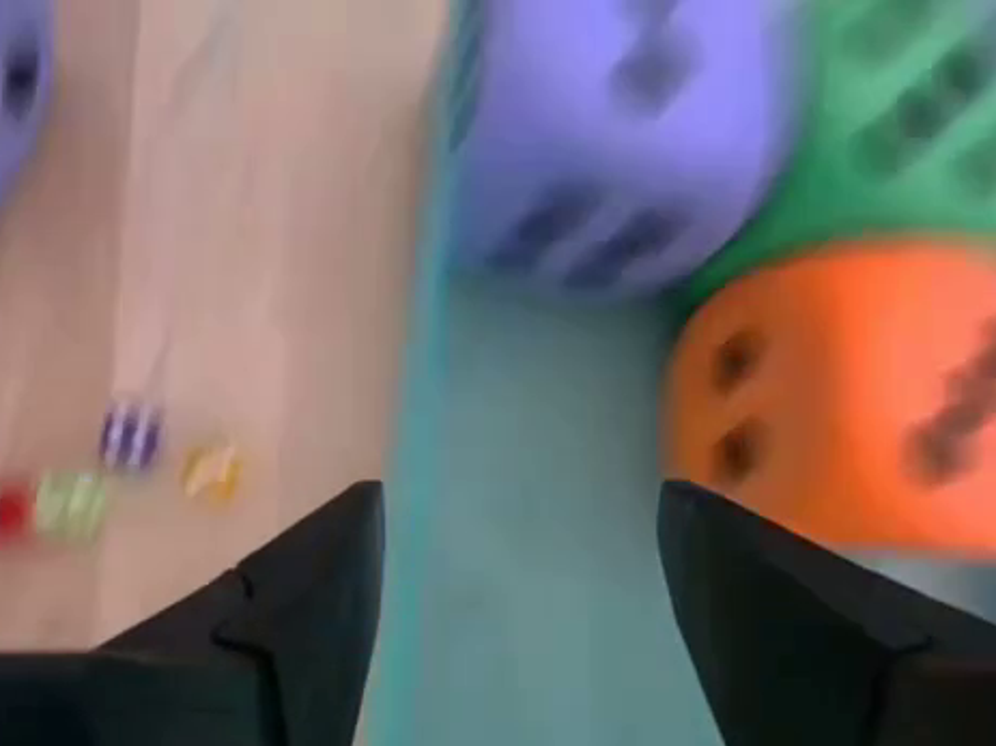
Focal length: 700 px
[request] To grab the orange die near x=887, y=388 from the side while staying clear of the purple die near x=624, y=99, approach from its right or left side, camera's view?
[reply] right
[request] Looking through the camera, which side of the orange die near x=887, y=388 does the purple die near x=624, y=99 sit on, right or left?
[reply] left
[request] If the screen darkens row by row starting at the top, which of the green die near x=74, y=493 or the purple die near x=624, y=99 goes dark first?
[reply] the purple die
